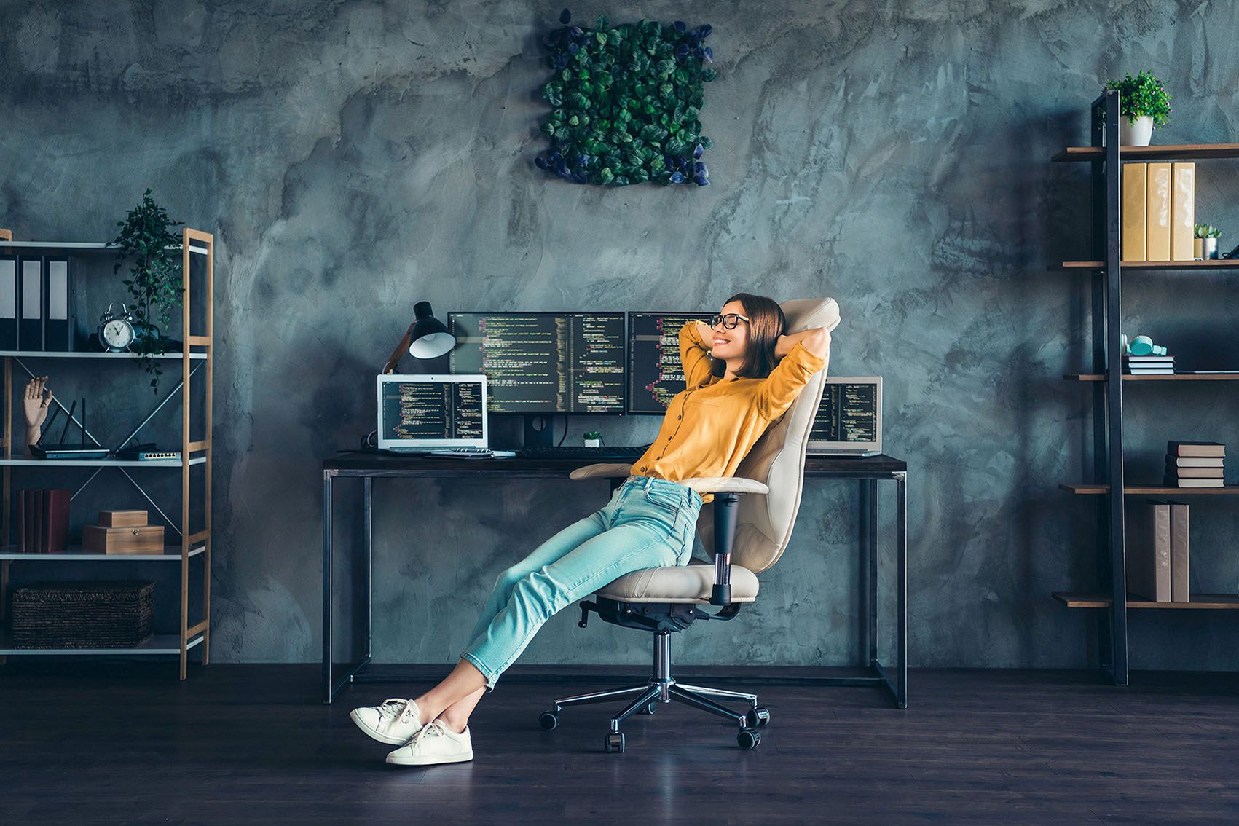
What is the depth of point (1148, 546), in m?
3.494
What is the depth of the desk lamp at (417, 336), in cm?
353.1
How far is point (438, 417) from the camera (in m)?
3.508
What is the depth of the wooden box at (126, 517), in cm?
358.4
